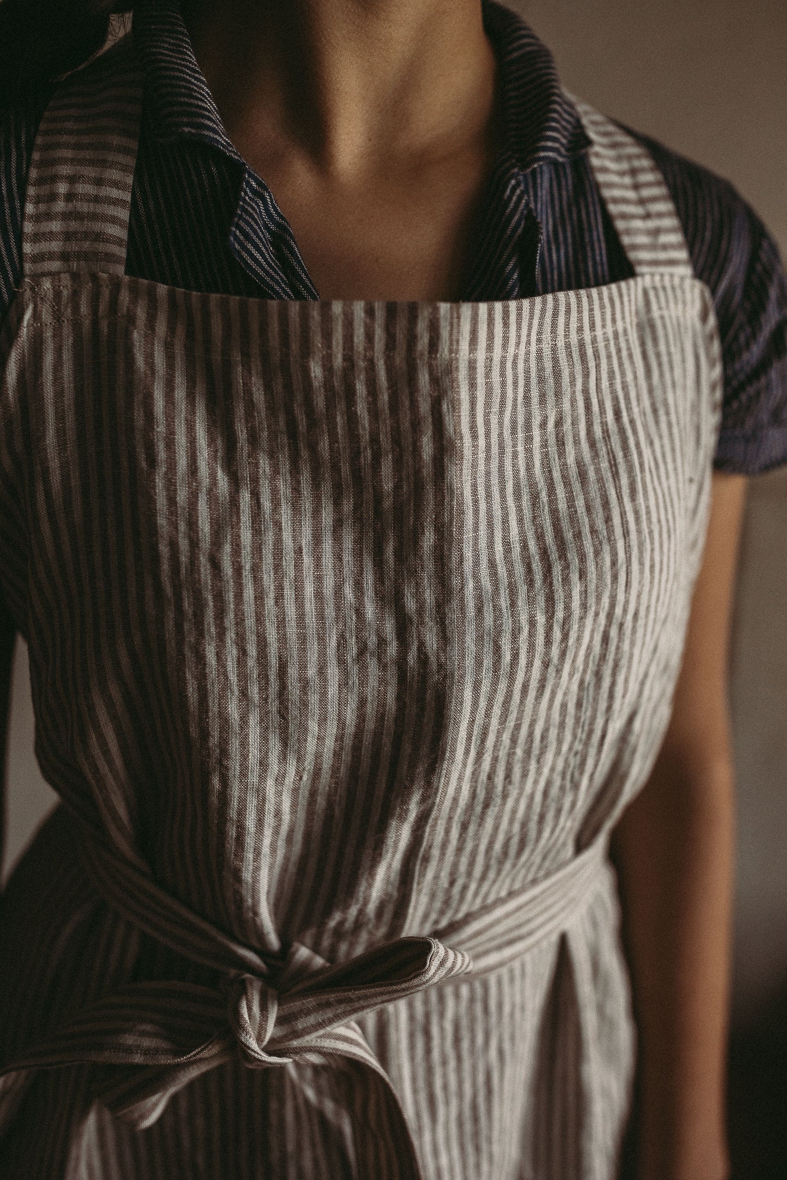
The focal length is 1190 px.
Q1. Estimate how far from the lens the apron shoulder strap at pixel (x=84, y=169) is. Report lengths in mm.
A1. 510

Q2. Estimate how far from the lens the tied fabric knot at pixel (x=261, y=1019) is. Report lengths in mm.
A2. 525

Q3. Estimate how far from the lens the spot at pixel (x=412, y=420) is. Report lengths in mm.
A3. 493

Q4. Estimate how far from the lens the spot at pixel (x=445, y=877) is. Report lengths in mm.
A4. 562

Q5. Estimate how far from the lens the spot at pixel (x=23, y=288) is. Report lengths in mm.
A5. 498

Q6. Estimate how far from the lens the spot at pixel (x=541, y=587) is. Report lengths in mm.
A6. 517

